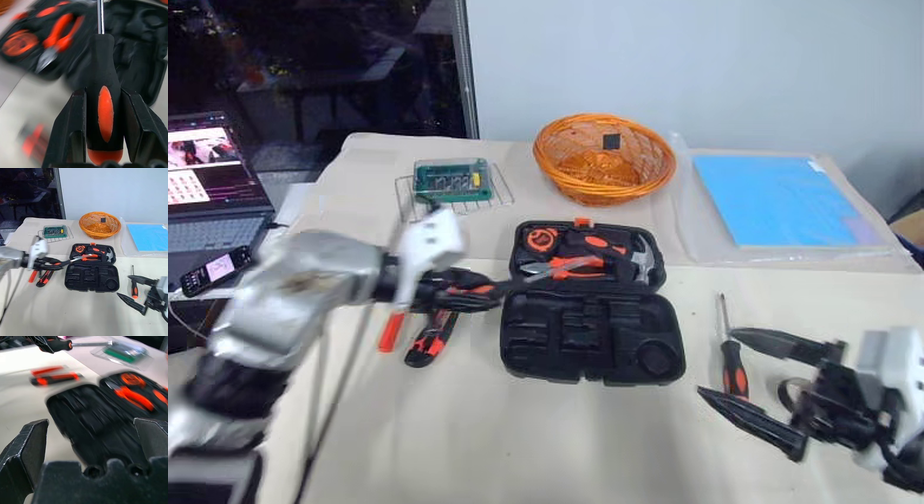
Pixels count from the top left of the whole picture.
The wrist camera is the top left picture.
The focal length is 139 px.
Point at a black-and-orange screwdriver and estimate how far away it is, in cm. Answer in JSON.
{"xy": [102, 101], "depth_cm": 7.5}
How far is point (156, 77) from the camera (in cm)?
20.3
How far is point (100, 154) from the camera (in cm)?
7.4
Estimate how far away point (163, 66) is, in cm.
20.9
